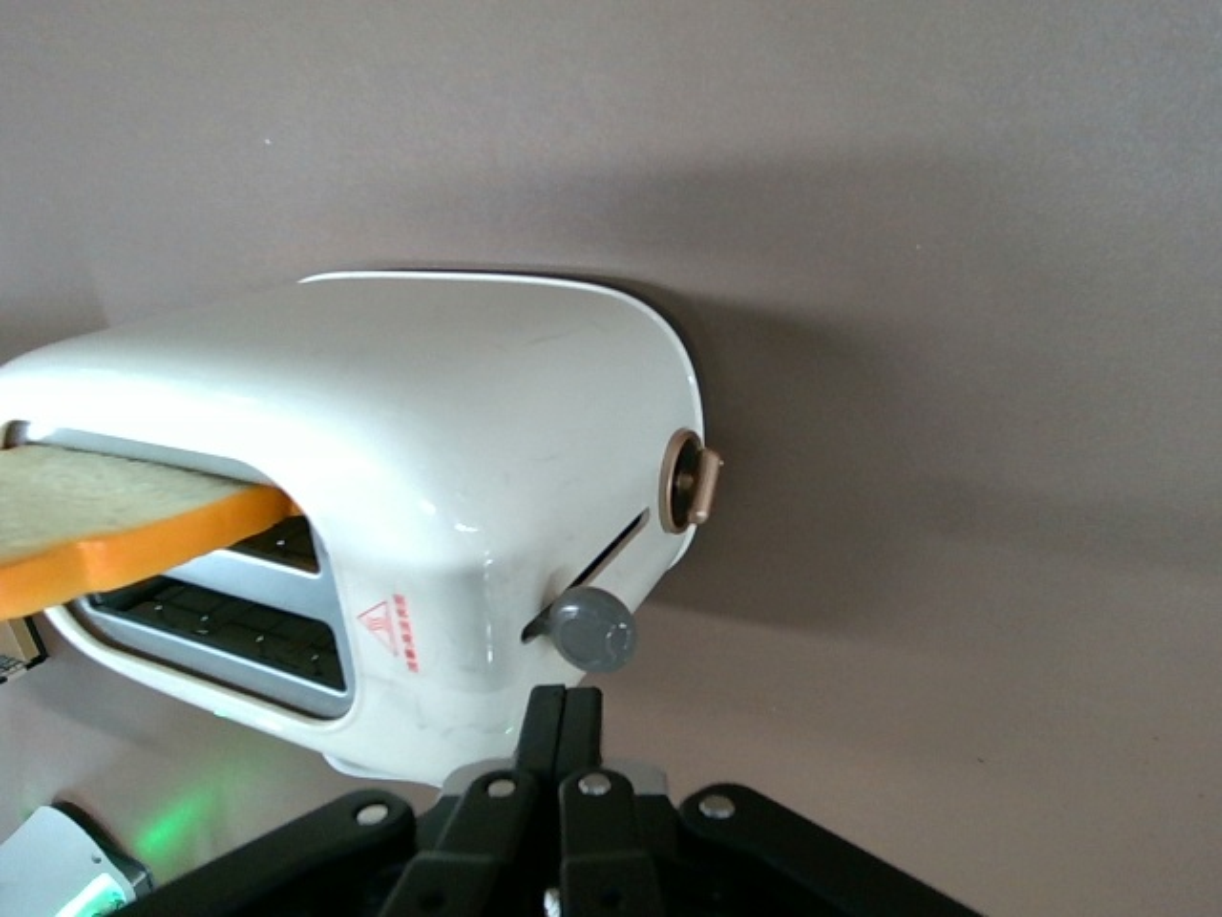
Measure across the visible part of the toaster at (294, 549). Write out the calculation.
Actual size ~ 25.5 cm
Opposite edges: (47, 611), (705, 447)
Size in the image = sqrt((705 - 47)**2 + (611 - 447)**2) = 678 px
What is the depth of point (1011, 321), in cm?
25.2
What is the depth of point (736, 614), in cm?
34.1
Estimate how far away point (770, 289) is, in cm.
28.3
